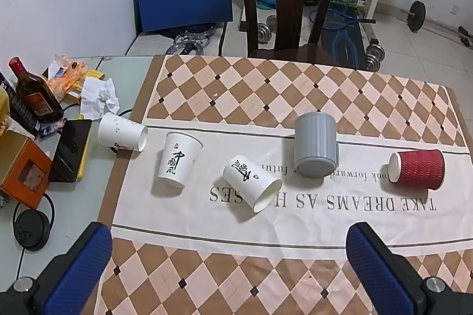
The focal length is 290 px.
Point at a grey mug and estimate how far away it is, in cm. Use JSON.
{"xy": [314, 151], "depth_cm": 48.3}
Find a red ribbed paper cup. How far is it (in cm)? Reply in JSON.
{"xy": [417, 168], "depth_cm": 46.5}
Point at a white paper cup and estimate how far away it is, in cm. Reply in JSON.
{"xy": [123, 131], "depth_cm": 53.3}
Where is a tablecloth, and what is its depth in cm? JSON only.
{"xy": [318, 289], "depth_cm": 41.9}
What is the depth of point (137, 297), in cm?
41.5
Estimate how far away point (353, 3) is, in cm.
177.0
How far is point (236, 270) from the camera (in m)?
0.444
